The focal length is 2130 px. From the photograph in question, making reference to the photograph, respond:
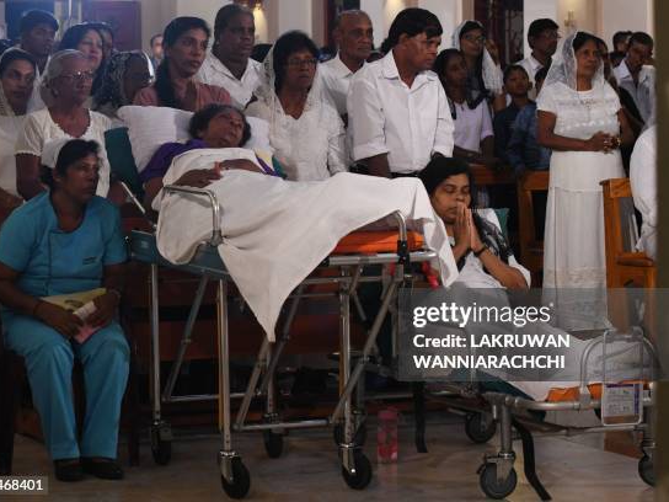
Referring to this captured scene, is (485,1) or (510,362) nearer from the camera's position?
(510,362)

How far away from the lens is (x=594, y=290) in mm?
9169

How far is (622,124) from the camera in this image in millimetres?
10019

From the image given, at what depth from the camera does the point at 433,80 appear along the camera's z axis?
7.90 metres

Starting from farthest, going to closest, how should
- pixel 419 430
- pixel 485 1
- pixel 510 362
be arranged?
1. pixel 485 1
2. pixel 419 430
3. pixel 510 362

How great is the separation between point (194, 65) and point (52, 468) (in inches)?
69.1

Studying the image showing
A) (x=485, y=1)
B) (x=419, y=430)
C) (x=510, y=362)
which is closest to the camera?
(x=510, y=362)

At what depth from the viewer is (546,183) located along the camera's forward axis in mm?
9887

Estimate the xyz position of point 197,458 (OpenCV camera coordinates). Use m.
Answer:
(-0.44, 0.66, 6.77)

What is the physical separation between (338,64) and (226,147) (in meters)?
2.66

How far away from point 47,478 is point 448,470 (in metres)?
1.19

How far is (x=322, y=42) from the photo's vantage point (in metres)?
27.8

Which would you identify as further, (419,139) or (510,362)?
(419,139)

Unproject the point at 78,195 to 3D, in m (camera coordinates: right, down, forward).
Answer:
(-0.78, -0.17, 6.45)

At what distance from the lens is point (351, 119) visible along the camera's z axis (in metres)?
7.82

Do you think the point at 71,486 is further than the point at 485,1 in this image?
No

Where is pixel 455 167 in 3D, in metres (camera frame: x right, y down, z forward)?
(0.37, -0.26, 6.56)

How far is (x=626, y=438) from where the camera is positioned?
7.20m

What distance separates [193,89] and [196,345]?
92 cm

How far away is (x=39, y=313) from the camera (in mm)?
6219

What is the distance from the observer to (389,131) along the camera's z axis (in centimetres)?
772

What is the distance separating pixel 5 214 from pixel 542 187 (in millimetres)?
3229

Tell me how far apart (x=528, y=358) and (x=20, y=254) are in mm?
1598
